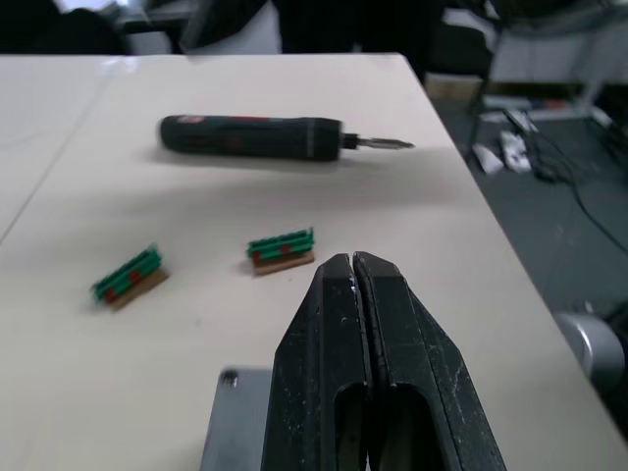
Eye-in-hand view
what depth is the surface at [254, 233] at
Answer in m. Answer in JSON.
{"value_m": 0.29}
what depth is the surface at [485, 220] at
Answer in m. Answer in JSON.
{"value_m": 0.30}
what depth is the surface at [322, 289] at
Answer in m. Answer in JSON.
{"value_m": 0.07}
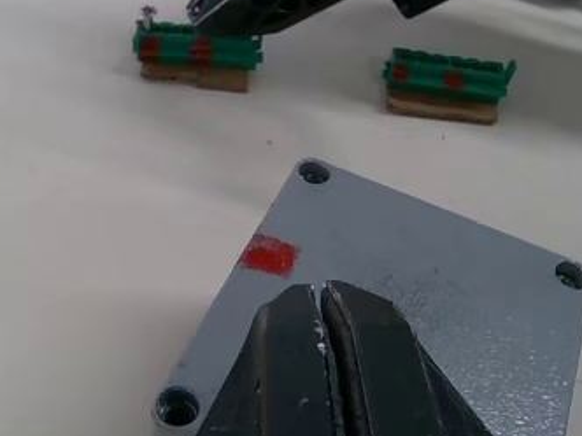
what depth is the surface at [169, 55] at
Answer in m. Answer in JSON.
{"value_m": 0.25}
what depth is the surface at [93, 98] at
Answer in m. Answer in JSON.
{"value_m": 0.24}
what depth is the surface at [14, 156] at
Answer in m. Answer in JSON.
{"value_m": 0.22}
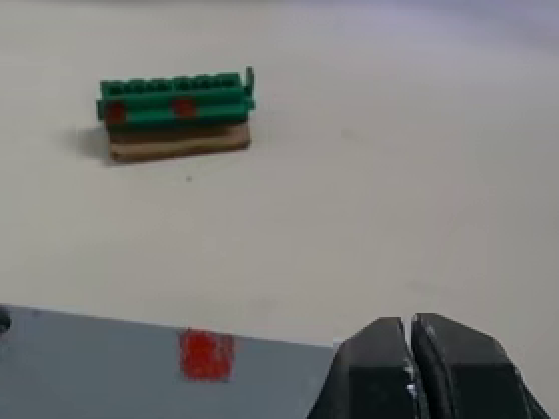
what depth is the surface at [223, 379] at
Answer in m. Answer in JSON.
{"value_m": 0.13}
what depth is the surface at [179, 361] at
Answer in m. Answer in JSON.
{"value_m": 0.13}
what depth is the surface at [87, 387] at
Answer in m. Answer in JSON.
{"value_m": 0.13}
